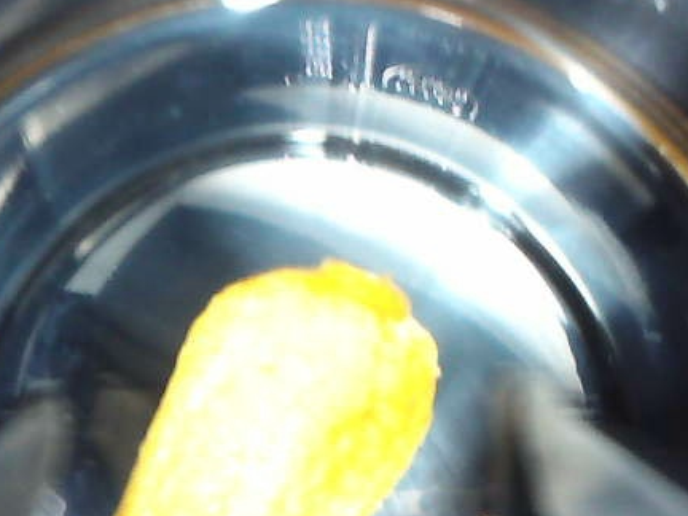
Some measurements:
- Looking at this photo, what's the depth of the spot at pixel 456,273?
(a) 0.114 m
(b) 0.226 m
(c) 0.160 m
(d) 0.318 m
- c
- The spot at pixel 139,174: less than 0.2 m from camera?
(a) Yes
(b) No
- a
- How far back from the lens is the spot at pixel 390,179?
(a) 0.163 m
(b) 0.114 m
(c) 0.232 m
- a
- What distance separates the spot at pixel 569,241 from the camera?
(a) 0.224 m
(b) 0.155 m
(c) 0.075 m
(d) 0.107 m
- b
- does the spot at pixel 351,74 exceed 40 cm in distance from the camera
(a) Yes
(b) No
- b
